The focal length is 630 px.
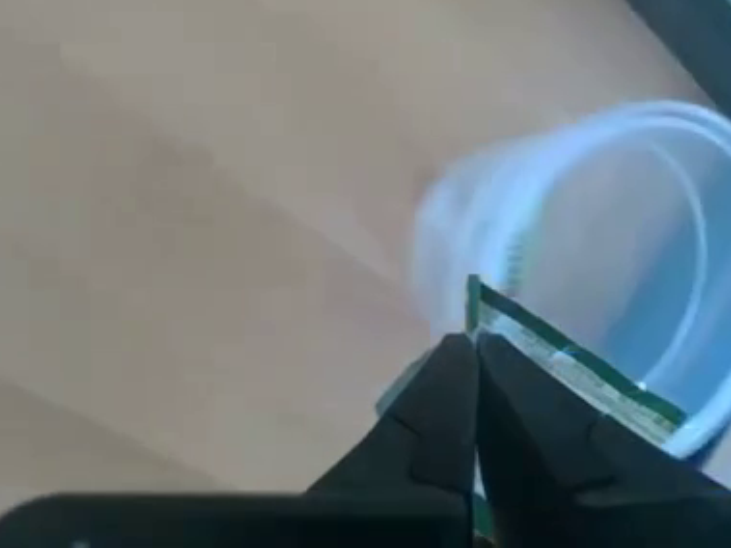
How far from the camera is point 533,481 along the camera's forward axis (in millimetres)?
66

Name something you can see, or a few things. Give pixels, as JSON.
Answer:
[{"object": "translucent cup", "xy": [689, 209]}]

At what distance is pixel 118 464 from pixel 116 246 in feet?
0.25

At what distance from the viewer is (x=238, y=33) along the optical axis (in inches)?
7.98

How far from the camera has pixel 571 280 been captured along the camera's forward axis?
255 millimetres

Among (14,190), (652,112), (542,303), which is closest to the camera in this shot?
(652,112)

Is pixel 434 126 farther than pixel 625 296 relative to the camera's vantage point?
No

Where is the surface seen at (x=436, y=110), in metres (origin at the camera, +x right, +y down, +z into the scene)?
(0.027, -0.060, 0.228)

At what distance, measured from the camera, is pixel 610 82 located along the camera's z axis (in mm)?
248

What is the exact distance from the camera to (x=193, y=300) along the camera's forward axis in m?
0.21

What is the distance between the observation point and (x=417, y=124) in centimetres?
22.7

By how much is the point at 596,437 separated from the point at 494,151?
18.6 centimetres

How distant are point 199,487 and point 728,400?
180 mm

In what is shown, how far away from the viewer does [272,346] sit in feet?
0.74

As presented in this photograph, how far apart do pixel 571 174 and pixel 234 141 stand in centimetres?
13.2

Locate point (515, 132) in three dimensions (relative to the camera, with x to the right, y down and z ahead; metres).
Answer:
(0.059, -0.055, 0.240)

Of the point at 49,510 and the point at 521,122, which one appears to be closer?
the point at 49,510

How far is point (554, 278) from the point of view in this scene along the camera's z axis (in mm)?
251
